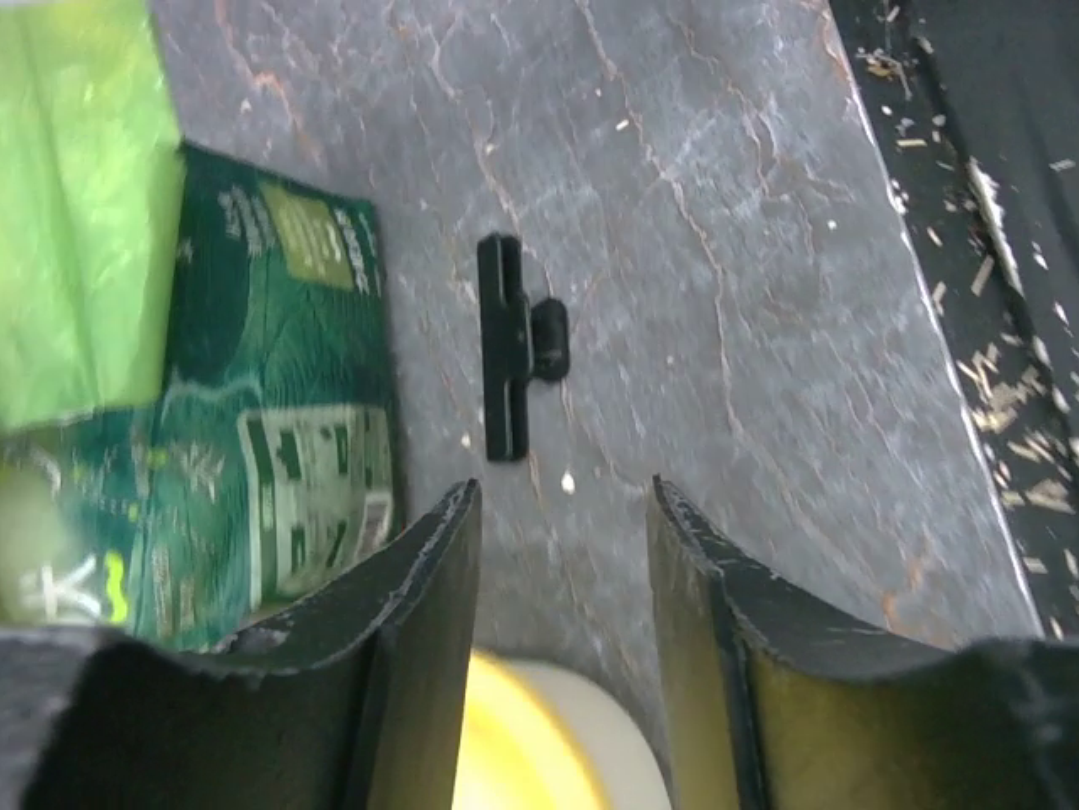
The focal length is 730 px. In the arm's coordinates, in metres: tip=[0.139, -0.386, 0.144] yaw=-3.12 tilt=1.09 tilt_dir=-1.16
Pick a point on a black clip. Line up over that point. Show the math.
Black clip: pixel (520, 333)
Going straight down, the gripper lands at: (787, 484)
Gap right in the image: about -0.112 m
Gap up in the image: about 0.064 m
Image right, in the arm's axes = (cos(yaw), sin(yaw)) = (cos(-3.12), sin(-3.12)) = (-1.000, -0.022)
Image up, in the arm's axes = (-sin(yaw), cos(yaw)) = (0.022, -1.000)
Move = gap right * image right + gap up * image up = -0.112 * (-1.000, -0.022) + 0.064 * (0.022, -1.000) = (0.113, -0.062) m
New position = tip + move = (0.139, -0.386) + (0.113, -0.062) = (0.252, -0.448) m
Distance to move = sqrt(0.113^2 + (-0.062)^2) = 0.129 m
Already lined up (within 0.02 m)? 0.129 >= 0.02, so no
